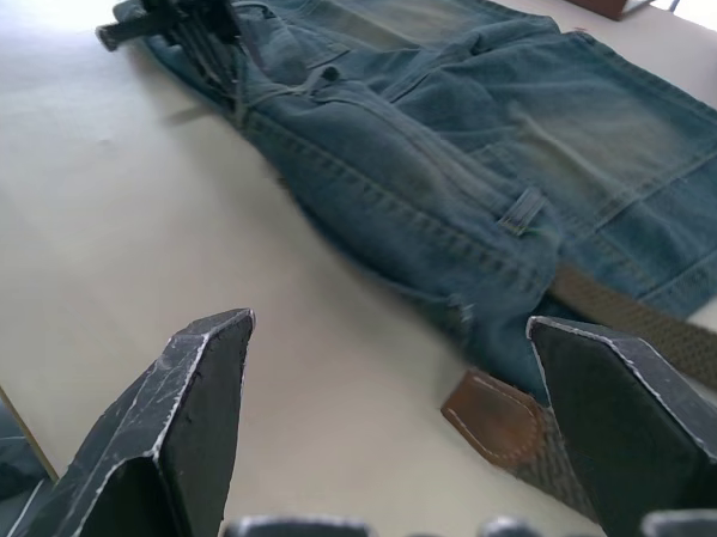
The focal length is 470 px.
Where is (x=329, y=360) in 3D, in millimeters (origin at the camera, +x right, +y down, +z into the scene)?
(-13, 42, 216)

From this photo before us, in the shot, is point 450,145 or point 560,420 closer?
point 560,420

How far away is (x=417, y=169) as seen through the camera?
24.8cm

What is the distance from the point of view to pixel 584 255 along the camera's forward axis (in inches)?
10.52

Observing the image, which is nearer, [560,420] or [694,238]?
[560,420]

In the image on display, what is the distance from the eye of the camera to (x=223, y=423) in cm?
7.9

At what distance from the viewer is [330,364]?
0.707 ft

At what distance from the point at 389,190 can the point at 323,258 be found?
0.167 ft

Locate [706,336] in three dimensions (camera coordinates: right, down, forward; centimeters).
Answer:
(16.9, 3.3, 22.3)

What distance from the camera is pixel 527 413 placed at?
0.630 feet

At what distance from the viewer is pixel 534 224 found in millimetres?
257

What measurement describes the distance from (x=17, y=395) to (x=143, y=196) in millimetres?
125

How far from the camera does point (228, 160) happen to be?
303 millimetres

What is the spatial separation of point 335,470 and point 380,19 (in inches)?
16.15

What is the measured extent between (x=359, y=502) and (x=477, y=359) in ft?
0.272

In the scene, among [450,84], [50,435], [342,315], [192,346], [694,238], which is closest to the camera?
[192,346]

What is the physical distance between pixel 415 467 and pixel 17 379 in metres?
0.171

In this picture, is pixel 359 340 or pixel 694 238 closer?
pixel 359 340

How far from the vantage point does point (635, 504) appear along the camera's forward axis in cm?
6.8

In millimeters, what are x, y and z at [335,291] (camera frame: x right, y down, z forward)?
(-12, 12, 243)

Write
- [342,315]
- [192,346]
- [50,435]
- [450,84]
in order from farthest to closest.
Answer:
[450,84], [342,315], [50,435], [192,346]

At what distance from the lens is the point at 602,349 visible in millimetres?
77

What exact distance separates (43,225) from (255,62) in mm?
182
